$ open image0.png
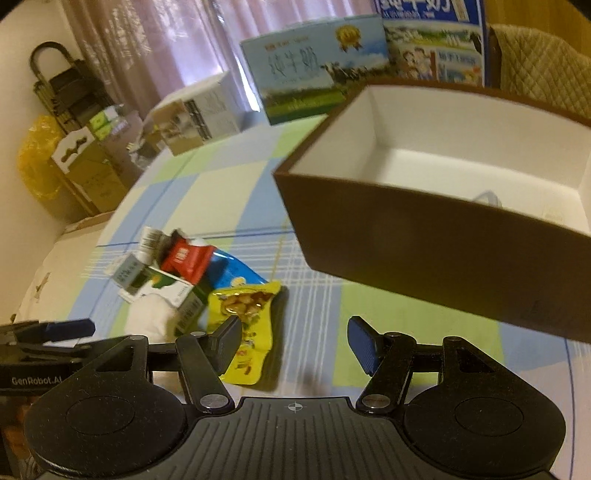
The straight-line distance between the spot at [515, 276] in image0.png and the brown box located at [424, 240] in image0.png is 7 cm.
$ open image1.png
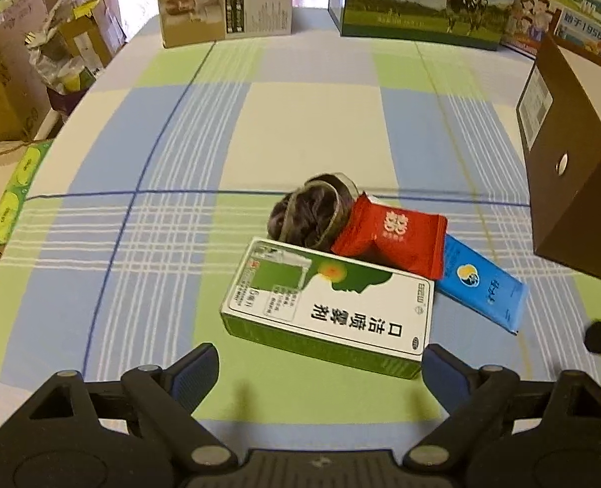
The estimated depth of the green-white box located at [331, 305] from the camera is 20 cm.
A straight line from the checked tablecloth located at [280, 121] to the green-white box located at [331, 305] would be 22 cm long.
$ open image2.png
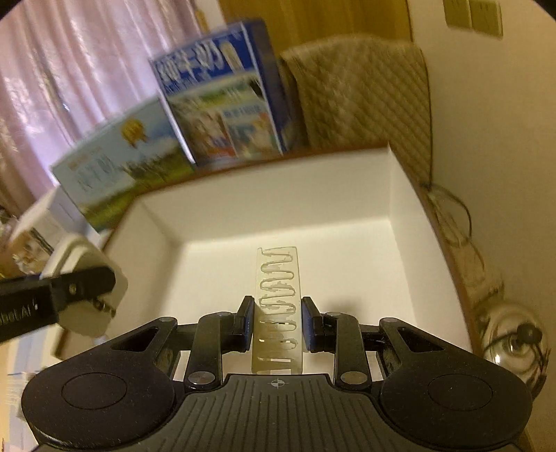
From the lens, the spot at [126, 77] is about 101 cm away.
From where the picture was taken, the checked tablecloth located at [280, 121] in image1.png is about 35 cm away.
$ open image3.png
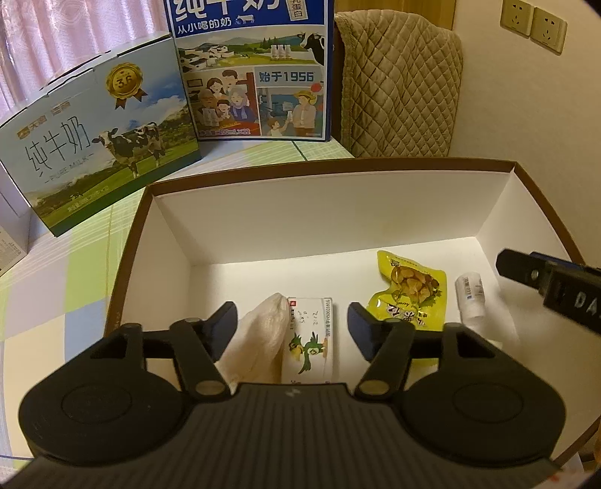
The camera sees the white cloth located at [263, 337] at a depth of 19 cm.
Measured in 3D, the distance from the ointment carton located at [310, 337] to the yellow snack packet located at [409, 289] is 10 cm.
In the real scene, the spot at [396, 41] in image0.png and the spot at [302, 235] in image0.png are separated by 50 cm, point to point.
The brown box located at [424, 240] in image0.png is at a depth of 17 cm.
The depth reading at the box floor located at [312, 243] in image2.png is 34 cm.
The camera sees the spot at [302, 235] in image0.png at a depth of 25 cm.
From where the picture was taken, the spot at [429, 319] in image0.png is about 22 cm away.
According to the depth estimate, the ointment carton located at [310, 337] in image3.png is 21 cm from the camera.
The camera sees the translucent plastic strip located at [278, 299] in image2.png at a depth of 14 cm.
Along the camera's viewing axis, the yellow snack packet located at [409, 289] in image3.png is 24 cm out.
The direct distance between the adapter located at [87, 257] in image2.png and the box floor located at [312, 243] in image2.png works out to 27 cm.
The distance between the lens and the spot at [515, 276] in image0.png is 15 cm.
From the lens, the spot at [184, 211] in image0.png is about 43 cm away.
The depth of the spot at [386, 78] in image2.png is 53 cm.
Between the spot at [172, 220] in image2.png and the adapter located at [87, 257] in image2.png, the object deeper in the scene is the spot at [172, 220] in image2.png.
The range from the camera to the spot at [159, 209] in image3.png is 21 cm.
